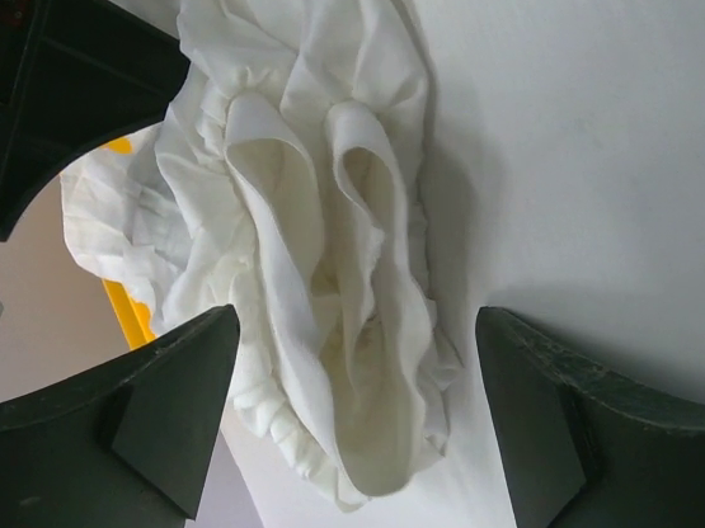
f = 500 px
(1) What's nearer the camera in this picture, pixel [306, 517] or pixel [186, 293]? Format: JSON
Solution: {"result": "pixel [186, 293]"}
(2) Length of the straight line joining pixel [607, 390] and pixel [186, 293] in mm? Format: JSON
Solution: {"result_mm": 144}
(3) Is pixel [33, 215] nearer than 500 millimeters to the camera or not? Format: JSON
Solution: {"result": false}
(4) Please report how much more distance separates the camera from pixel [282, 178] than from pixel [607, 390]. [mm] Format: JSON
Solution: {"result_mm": 70}
